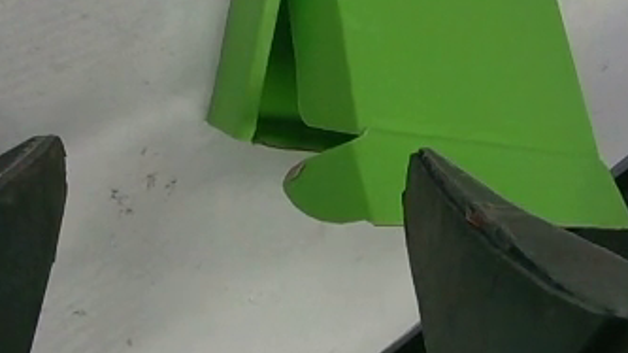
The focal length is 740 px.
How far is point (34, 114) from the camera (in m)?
0.206
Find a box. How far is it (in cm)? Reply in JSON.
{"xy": [430, 57], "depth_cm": 21.5}
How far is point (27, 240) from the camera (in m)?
0.127
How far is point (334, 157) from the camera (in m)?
0.190
